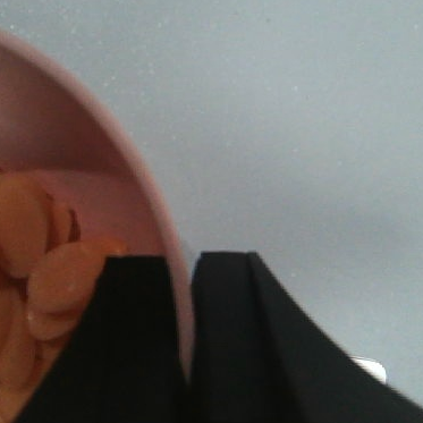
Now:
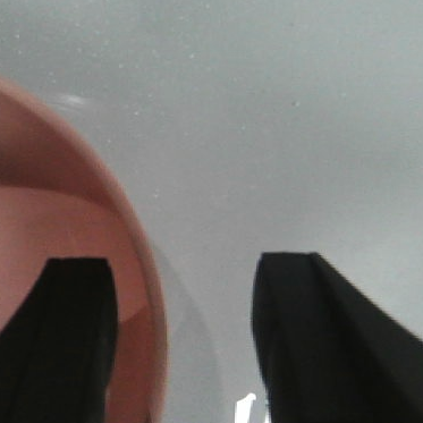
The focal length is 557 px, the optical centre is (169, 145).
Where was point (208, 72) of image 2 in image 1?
[173, 1]
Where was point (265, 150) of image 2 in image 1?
[245, 71]
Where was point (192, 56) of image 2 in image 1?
out of view
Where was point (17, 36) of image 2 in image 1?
out of view
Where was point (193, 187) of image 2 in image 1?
[177, 120]
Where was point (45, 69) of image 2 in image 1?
[6, 22]
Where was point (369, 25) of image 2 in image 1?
out of view
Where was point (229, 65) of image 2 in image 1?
out of view
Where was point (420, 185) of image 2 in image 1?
[407, 80]
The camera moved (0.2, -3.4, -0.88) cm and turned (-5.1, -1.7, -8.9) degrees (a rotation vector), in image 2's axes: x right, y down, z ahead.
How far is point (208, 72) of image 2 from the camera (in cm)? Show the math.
Match in image 1: (173, 1)
Lens distortion: small
With the camera's turn undone = (173, 1) rotated by (5.1, 1.7, 8.9) degrees = (217, -50)
Parallax in y = -50 - 72 = -122 px
Pixels from centre = -50 - 145 = -195 px
Depth = (focal length * move down - pixels from centre * move ahead) / parallax = (557 * (-3.4) - (-195) * (-0.88)) / (-122) = (-1893.8 - 171.6) / (-122) = -2065.4 / (-122) = 16.9 cm
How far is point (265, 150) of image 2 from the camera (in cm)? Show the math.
Match in image 1: (245, 71)
Lens distortion: small
With the camera's turn undone = (245, 71) rotated by (5.1, 1.7, 8.9) degrees = (278, 34)
Parallax in y = 34 - 150 = -116 px
Pixels from centre = 34 - 145 = -111 px
Depth = (focal length * move down - pixels from centre * move ahead) / parallax = (557 * (-3.4) - (-111) * (-0.88)) / (-116) = (-1893.8 - 97.68) / (-116) = -1991.48 / (-116) = 17.2 cm
